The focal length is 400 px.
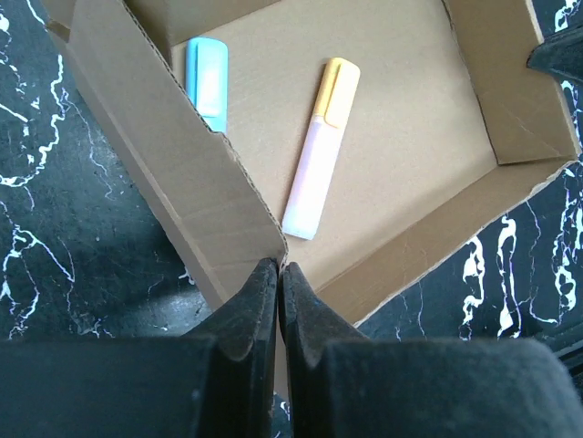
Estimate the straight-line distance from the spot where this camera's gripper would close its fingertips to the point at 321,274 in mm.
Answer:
122

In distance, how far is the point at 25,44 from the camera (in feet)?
0.668

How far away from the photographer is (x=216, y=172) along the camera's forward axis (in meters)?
0.140

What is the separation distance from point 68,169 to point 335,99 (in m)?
0.163

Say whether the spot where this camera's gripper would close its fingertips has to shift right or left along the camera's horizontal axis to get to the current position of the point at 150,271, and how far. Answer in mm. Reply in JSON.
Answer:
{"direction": "left", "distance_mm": 79}

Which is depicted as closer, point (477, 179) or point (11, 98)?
point (11, 98)

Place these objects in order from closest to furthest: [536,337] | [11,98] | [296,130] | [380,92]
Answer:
[11,98], [296,130], [380,92], [536,337]

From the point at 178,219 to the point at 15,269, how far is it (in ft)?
0.355

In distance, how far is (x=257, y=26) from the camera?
24.3cm

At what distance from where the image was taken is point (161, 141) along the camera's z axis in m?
0.153

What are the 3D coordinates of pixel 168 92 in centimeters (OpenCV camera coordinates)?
(-4.3, -4.4, 13.7)

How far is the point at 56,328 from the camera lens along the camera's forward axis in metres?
0.215

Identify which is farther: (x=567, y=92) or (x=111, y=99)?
(x=567, y=92)

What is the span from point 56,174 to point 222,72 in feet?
0.353

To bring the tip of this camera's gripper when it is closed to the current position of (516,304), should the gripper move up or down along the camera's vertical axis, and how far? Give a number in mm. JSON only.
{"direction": "down", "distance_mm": 54}

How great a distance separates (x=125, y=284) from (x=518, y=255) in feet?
1.020

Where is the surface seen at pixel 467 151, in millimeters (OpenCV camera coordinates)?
(137, -53, 308)

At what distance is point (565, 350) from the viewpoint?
364 millimetres

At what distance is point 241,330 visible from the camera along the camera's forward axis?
8.2cm

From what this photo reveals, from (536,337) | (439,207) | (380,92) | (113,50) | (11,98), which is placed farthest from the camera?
(536,337)

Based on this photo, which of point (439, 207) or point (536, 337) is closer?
point (439, 207)

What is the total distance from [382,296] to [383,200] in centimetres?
7.6

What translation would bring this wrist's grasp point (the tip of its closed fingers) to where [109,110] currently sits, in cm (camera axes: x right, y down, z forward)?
(-7.5, -6.6, 2.2)

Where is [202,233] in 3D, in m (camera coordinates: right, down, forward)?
(-0.037, 0.006, 0.164)

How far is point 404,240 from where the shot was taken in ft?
0.920

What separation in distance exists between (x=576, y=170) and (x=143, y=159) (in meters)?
0.373

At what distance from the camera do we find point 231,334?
7.9 cm
